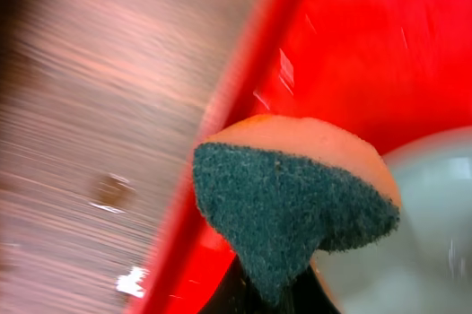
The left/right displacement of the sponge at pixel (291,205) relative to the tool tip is 0.5 cm right.
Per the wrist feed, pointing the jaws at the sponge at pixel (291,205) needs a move up.
